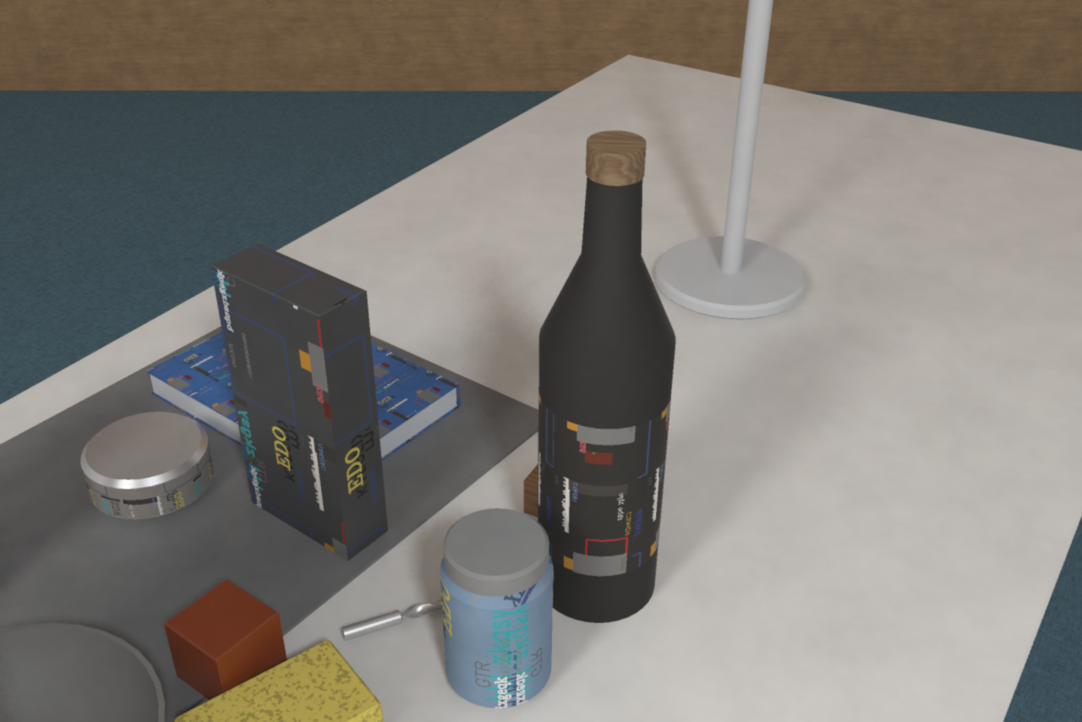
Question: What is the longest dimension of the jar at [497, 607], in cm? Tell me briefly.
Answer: Looks like 11.3 cm.

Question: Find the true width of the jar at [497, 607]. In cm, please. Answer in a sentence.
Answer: It measures about 6.0 cm.

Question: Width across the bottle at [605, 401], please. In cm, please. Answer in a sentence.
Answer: I'd estimate 7.3 cm.

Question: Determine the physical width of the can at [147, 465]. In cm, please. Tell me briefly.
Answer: 8.2 cm wide.

